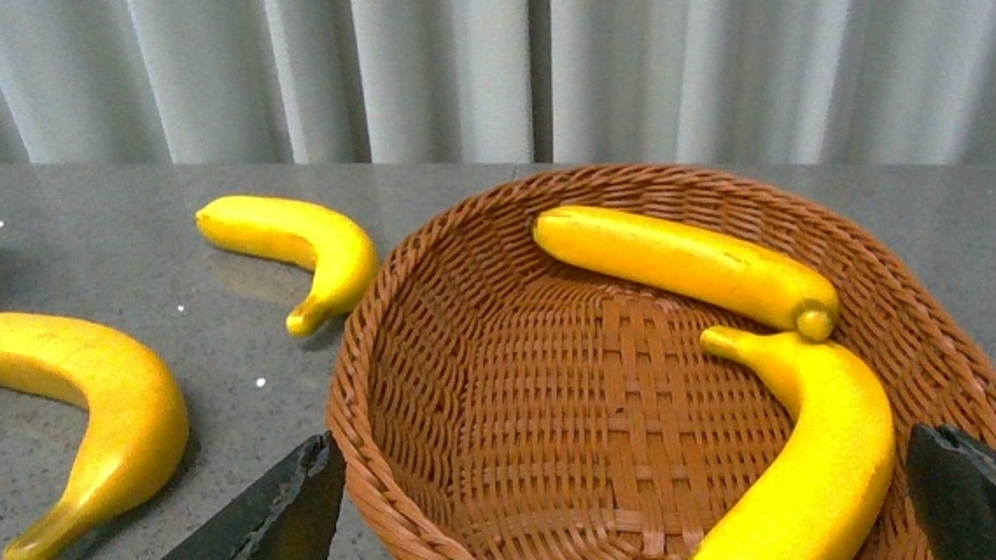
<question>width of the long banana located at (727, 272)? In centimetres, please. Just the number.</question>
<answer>3.7</answer>
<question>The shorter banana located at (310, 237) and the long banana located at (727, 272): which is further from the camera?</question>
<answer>shorter banana</answer>
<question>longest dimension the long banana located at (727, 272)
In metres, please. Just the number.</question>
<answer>0.175</answer>
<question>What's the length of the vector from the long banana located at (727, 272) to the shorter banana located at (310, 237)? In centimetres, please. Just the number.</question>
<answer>26.0</answer>
